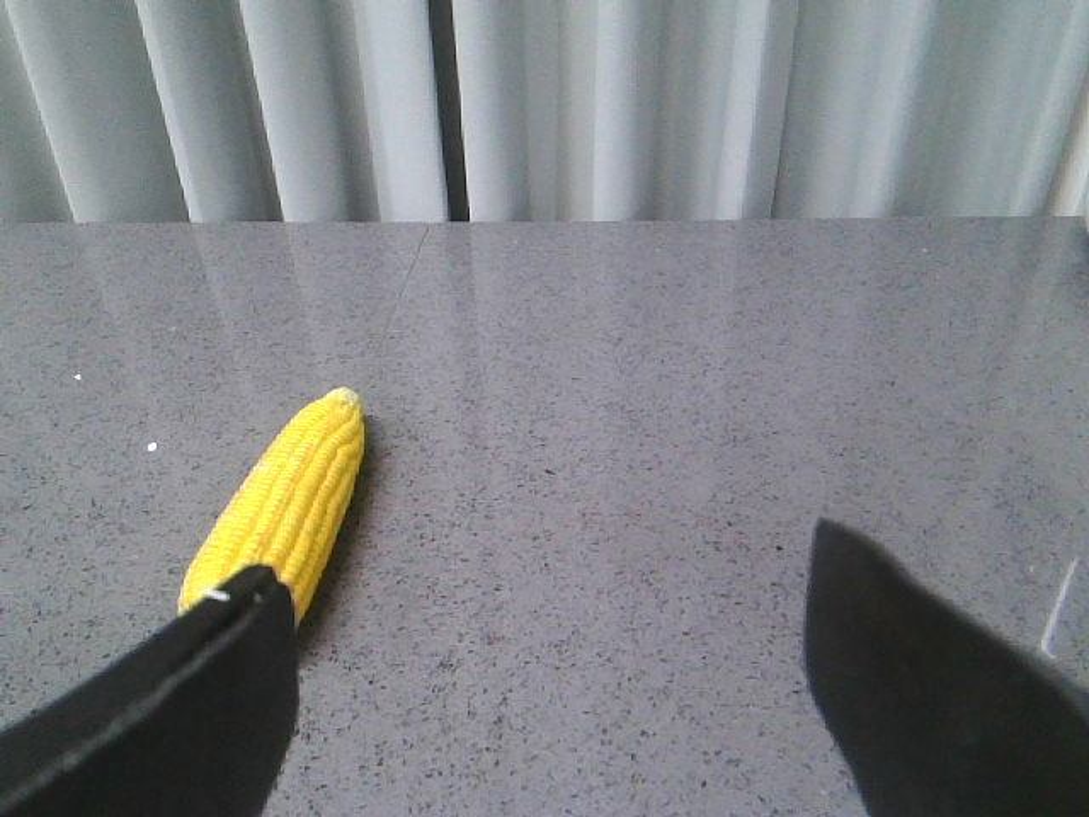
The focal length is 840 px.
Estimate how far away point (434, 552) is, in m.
0.408
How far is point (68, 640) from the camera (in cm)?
36.5
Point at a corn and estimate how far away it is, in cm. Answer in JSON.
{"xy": [281, 519], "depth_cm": 36.3}
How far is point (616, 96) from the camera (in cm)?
70.0
